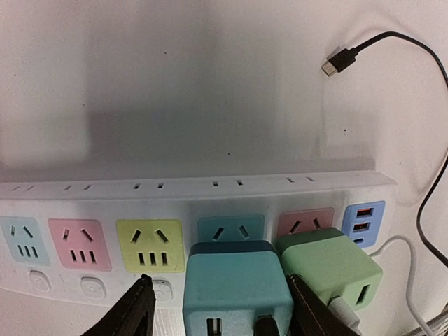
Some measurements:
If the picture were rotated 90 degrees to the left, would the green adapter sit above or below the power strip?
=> above
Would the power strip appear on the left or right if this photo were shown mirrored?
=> right
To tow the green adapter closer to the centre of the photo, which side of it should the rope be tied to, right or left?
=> left
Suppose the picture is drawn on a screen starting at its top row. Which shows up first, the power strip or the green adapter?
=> the power strip
